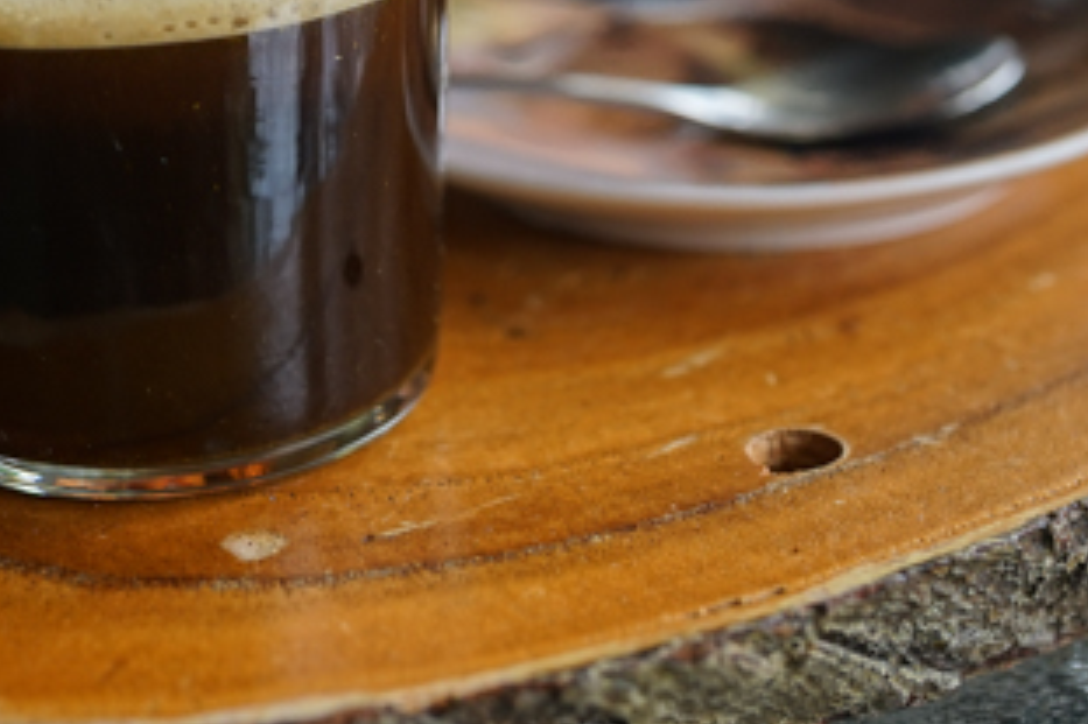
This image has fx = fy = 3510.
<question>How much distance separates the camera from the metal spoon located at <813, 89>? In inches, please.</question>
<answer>16.2 in.</answer>
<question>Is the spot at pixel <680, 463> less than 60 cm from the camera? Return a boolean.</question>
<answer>True</answer>
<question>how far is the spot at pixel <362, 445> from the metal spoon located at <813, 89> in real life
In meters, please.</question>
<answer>0.085 m.</answer>
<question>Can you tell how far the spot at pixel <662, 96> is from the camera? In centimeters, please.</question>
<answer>41.2 cm.</answer>
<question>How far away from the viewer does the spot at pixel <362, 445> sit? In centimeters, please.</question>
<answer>35.1 cm.</answer>
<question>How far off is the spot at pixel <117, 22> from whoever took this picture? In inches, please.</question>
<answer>12.9 in.</answer>
